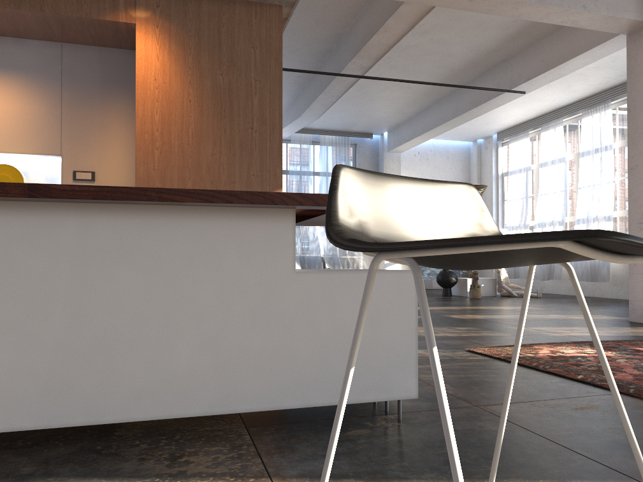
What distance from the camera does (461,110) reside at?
34.5 ft

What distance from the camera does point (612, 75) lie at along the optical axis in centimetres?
973

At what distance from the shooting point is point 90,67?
15.2 ft

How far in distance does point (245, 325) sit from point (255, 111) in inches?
101

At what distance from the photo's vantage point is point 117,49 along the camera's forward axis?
4.68 m

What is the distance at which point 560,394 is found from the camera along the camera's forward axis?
288 cm

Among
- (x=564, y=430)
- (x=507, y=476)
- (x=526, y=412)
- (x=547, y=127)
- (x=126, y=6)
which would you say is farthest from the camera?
(x=547, y=127)

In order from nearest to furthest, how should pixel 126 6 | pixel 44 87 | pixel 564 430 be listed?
pixel 564 430 → pixel 126 6 → pixel 44 87

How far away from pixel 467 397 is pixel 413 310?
751mm

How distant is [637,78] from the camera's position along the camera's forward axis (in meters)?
6.38

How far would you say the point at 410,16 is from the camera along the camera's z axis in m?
6.44

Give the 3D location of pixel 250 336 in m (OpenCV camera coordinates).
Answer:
(-0.28, 0.38, 2.22)

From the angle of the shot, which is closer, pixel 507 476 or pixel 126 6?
pixel 507 476

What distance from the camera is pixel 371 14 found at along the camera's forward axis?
23.1 feet

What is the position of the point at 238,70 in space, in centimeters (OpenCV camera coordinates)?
(-63, -130, 437)

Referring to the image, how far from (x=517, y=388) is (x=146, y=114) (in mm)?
3132

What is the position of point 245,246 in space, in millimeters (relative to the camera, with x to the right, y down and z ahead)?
(-297, 20, 2230)

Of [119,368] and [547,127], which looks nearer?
[119,368]

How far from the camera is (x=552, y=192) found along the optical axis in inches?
474

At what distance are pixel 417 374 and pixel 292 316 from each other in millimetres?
610

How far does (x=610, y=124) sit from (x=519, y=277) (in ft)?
13.3

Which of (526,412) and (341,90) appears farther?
(341,90)

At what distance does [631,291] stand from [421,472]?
5625 millimetres
